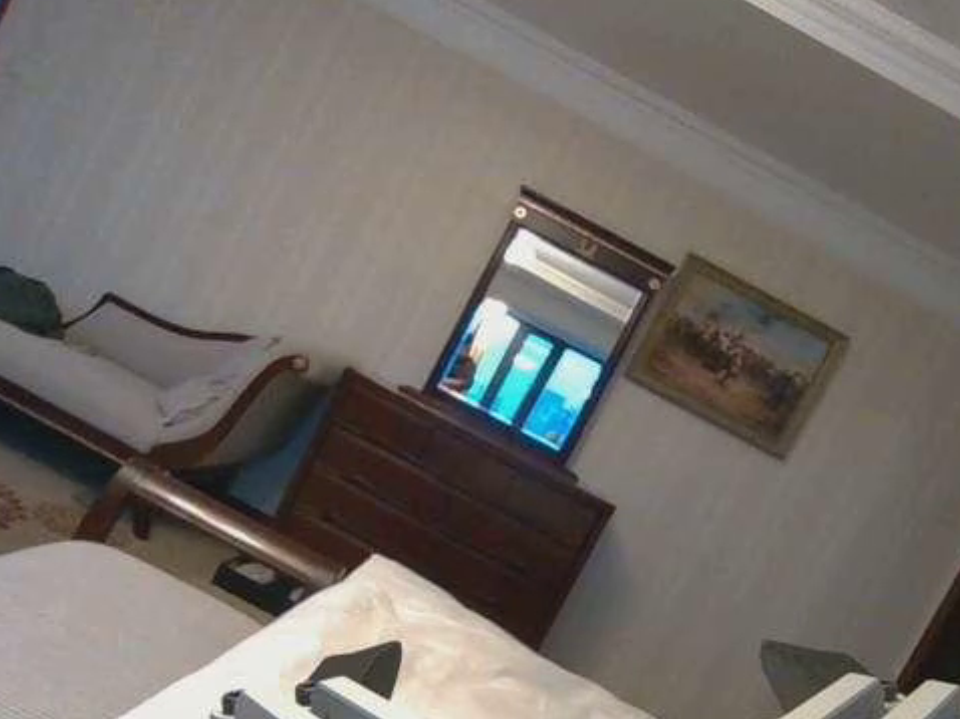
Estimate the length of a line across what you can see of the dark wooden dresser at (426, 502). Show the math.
Physical size ≈ 109.9 cm
Opposite edges: (312, 445), (574, 576)
Size in the image = sqrt((574 - 312)^2 + (576 - 445)^2) = 293 px
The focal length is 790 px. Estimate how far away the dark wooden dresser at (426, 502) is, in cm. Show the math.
Distance from the camera = focal length * physical size / size in the image = 790 * 109.9 / 293 = 296.3 cm
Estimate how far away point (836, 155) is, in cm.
300.9
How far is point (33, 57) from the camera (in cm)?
329.6
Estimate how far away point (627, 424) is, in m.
3.43
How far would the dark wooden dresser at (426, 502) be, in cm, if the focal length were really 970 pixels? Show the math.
Distance from the camera = focal length * physical size / size in the image = 970 * 109.9 / 293 = 363.8 cm
